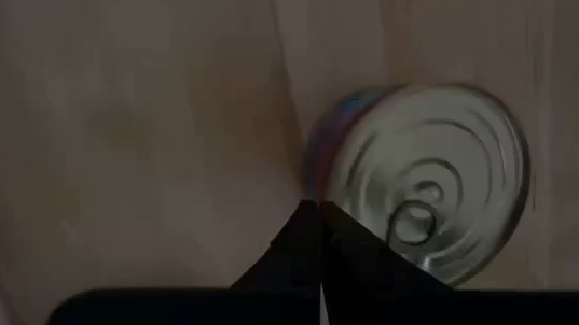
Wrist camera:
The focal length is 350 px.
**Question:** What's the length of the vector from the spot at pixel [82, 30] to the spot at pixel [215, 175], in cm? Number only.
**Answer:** 7.7

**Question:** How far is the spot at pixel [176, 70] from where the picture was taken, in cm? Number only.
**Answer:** 14.3

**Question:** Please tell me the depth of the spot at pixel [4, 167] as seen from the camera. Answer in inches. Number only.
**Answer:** 5.4

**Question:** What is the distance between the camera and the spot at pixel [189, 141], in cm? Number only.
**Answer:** 15.1

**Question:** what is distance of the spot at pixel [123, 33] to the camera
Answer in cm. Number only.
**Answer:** 13.5

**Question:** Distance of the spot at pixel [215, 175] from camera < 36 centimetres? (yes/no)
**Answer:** yes

